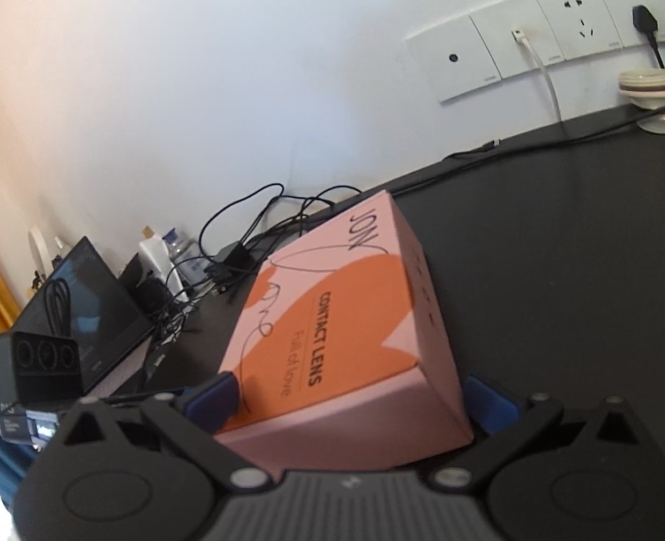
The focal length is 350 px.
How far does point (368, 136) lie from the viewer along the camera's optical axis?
44.2 cm

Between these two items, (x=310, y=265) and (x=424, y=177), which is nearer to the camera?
(x=310, y=265)

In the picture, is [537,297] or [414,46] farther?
[414,46]

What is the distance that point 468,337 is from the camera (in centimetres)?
18.2

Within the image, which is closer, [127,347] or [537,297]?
[537,297]

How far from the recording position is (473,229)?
10.27 inches

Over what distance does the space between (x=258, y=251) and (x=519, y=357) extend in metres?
0.453

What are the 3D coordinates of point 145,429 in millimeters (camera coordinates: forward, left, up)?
(80, 54, -44)

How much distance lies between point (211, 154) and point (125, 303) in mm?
329

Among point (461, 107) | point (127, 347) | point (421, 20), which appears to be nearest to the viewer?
point (421, 20)

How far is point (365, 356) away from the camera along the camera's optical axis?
12.1cm

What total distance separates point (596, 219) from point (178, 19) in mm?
601

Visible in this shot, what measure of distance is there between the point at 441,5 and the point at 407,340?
393mm

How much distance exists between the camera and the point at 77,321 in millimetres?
564

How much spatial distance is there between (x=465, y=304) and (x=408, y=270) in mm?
73

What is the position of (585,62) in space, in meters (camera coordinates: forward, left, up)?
(0.264, -0.287, 0.250)

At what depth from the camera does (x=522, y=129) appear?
35.5cm

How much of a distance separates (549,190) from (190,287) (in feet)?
2.091

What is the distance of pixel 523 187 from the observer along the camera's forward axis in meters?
0.261

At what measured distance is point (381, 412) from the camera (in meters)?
0.111

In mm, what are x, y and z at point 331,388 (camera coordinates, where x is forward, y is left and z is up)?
(117, 0, -41)

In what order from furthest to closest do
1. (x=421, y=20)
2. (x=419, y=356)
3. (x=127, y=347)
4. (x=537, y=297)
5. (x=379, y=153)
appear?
(x=127, y=347) → (x=379, y=153) → (x=421, y=20) → (x=537, y=297) → (x=419, y=356)

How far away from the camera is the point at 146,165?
2.032 ft
